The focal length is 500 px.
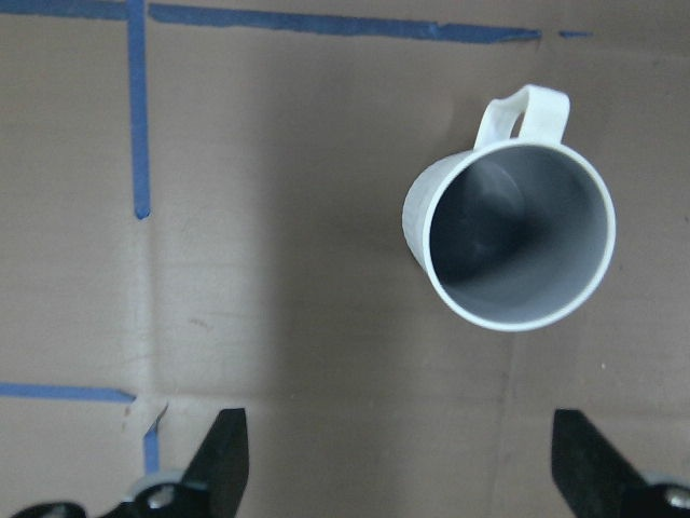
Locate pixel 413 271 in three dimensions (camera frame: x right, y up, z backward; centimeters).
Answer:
(4.2, -0.9, -32.5)

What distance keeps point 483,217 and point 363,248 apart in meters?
0.077

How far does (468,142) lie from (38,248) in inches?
11.09

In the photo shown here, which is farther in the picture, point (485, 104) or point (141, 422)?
point (141, 422)

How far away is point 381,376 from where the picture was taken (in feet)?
1.116

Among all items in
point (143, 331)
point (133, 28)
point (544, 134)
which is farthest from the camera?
point (143, 331)

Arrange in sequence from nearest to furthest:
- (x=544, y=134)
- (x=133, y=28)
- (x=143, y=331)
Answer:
(x=544, y=134)
(x=133, y=28)
(x=143, y=331)

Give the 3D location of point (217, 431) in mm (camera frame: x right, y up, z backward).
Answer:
(-35, -46, -132)

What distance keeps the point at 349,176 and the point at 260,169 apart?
0.056 metres

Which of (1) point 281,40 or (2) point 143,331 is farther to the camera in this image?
(2) point 143,331

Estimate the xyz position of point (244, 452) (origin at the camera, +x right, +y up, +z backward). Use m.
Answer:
(-0.030, -0.056, -0.144)

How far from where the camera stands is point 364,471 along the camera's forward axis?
355 mm

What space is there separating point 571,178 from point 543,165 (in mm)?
21

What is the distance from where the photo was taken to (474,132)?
1.012ft

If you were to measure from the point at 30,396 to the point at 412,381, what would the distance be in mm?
262

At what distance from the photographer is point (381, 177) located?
12.33 inches

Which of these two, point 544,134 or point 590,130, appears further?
point 590,130

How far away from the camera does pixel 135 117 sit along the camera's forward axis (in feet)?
0.992

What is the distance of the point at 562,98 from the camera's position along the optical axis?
240mm

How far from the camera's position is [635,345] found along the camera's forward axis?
1.109 ft

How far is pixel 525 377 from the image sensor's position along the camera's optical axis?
342 mm

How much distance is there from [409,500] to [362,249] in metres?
0.187

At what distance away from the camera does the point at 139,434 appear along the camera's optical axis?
0.347 m
